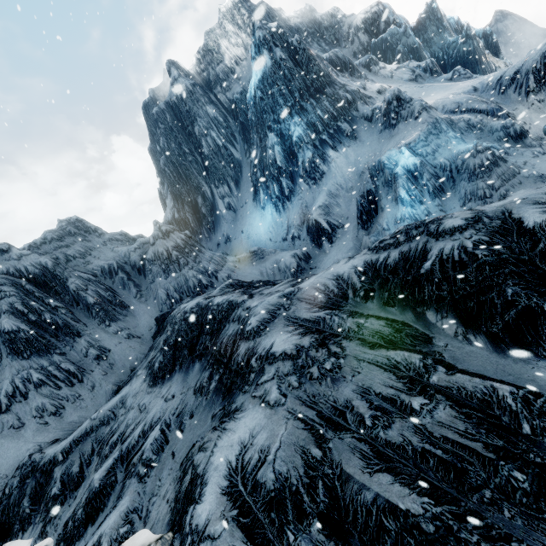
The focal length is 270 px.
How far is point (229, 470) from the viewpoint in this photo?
4398 millimetres

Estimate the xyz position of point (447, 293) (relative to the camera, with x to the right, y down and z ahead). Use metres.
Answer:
(3.54, 0.41, 5.55)

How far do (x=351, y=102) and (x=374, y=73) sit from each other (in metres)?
10.2

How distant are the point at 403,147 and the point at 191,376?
1409 cm

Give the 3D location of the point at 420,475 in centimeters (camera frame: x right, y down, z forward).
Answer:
(188, 259, 349)

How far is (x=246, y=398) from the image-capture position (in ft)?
18.9

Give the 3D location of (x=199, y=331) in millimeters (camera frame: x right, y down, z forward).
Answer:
(-2648, 2097, 9797)

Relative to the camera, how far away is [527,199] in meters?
5.86

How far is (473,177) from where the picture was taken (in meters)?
11.6

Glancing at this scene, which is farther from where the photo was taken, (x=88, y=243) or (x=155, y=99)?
(x=155, y=99)

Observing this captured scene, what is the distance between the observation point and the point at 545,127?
563 inches

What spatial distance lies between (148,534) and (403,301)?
23.1 feet

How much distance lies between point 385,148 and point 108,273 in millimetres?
20191

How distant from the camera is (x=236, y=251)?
2606 cm

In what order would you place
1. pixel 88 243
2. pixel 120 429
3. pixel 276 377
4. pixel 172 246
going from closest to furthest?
1. pixel 276 377
2. pixel 120 429
3. pixel 172 246
4. pixel 88 243

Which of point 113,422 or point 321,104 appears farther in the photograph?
point 321,104

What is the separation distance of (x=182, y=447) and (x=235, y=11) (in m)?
44.6

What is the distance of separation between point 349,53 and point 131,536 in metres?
43.6

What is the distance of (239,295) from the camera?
376 inches

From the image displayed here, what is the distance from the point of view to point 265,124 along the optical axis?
23.6 meters

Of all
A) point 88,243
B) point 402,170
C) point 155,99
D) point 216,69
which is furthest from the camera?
point 155,99

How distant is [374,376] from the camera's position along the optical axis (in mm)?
4699

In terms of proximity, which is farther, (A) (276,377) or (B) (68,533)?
(B) (68,533)
